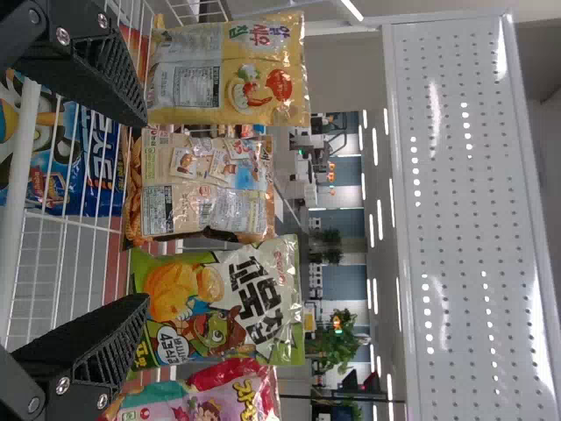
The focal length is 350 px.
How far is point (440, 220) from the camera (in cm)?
46.7
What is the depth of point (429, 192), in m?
0.476
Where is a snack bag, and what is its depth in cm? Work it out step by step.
Position in the image: (221, 303)
Endpoints: (214, 252), (218, 355)
Size in the image = sqrt((218 - 214)^2 + (355 - 252)^2) = 103 px
True size ≈ 12.8 cm
Distance = focal length * true size / size in the image = 350 * 12.8 / 103 = 43.5 cm
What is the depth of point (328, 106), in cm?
239.7
